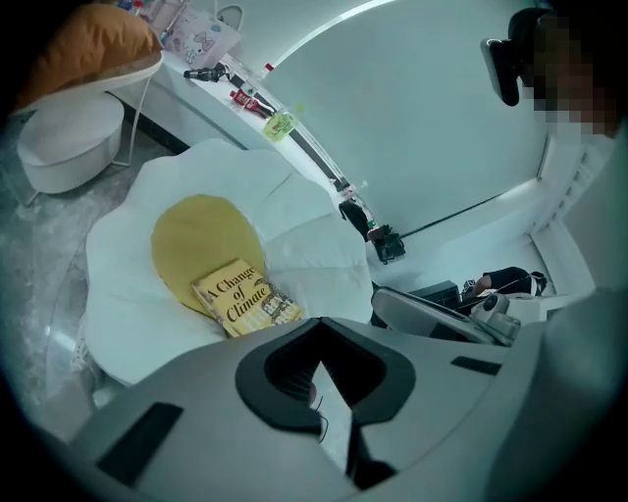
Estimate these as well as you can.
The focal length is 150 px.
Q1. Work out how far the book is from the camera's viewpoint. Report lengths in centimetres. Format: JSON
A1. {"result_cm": 32.4}

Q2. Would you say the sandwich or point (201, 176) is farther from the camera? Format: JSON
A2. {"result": null}

